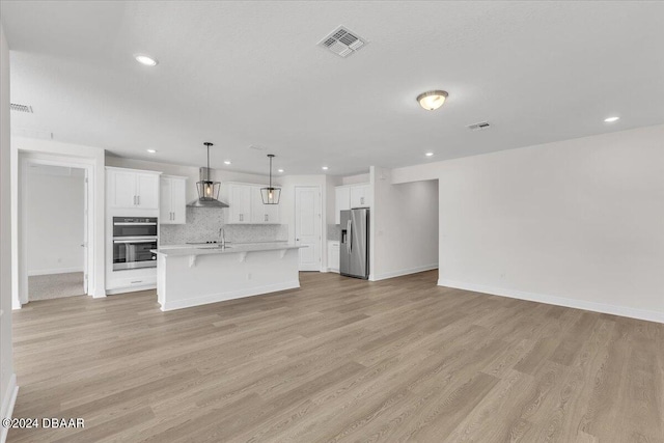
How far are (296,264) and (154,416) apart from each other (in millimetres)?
4054

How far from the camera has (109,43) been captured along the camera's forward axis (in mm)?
2145

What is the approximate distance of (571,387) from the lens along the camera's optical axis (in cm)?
239

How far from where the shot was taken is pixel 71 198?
7820 mm

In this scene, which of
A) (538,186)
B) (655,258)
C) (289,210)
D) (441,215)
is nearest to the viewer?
(655,258)

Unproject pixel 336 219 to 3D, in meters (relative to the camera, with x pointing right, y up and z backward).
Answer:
(0.13, 0.06, -8.33)

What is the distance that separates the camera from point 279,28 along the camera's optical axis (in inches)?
78.2

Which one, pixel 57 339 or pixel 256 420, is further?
pixel 57 339

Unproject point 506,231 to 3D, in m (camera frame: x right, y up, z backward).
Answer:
(3.23, -0.19, -5.37)

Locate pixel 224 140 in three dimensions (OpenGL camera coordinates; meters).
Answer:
(-1.73, 1.30, -4.68)

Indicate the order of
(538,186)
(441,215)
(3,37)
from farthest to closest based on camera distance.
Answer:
(441,215), (538,186), (3,37)

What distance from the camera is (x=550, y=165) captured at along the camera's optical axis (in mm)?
4863

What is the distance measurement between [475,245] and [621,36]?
4215 millimetres

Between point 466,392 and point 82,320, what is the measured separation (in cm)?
478

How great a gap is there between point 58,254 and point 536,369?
10368 millimetres

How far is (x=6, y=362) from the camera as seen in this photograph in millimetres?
2086

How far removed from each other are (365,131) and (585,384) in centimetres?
362

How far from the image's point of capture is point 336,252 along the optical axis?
7977 millimetres

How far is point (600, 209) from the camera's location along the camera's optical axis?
14.5ft

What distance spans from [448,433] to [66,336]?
414 centimetres

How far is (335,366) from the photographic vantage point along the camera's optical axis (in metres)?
2.72

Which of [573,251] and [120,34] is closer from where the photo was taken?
[120,34]

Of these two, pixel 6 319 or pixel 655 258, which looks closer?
pixel 6 319
